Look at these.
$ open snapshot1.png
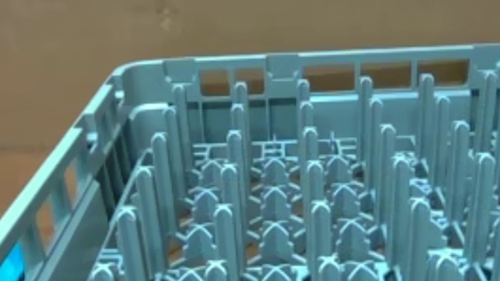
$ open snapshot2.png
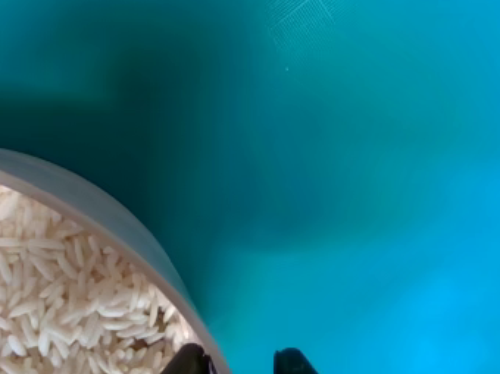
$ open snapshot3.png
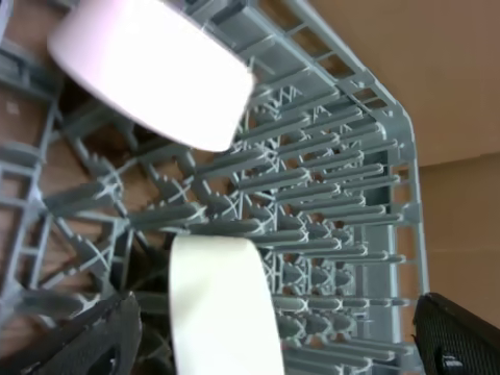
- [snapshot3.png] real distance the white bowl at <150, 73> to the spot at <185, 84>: 1.8 cm
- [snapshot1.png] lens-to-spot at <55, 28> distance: 60.7 cm
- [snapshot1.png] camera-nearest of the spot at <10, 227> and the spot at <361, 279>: the spot at <10, 227>
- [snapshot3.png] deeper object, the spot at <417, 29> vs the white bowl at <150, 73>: the spot at <417, 29>
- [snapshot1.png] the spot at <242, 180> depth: 51.7 cm
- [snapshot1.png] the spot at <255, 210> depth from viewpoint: 48.2 cm
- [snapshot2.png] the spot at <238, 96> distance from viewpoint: 11.2 cm
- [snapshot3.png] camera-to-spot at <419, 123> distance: 54.5 cm
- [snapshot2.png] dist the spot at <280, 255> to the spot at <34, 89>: 7.1 cm
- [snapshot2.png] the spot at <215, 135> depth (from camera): 11.4 cm
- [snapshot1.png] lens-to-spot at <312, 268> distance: 41.2 cm
